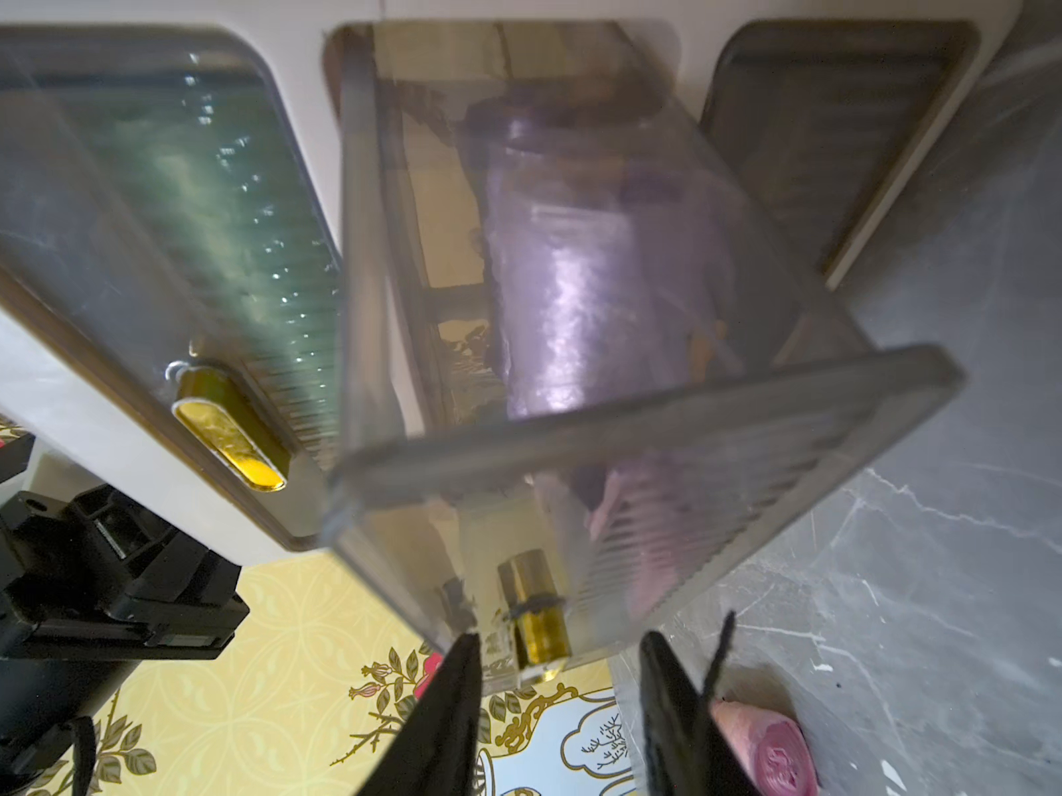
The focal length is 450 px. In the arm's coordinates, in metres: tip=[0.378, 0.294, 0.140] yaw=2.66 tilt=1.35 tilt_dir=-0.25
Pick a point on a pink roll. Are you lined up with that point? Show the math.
Pink roll: pixel (762, 736)
Spot straight below the gripper: (1042, 530)
Offset right in the image ≈ -0.008 m
Offset up in the image ≈ -0.162 m
Image right, in the arm's axes = (cos(yaw), sin(yaw)) = (cos(2.66), sin(2.66)) = (-0.886, 0.463)
Image up, in the arm's axes = (-sin(yaw), cos(yaw)) = (-0.463, -0.886)
Move = offset right · image right + offset up · image up = -0.008 · (-0.886, 0.463) + (-0.162) · (-0.463, -0.886) = (0.082, 0.140) m
New position = tip + move = (0.378, 0.294) + (0.082, 0.140) = (0.460, 0.434) m
Length of the move = √(0.082² + 0.140²) = 0.162 m
Lined up (within 0.02 m)? 0.162 ≥ 0.02, so no
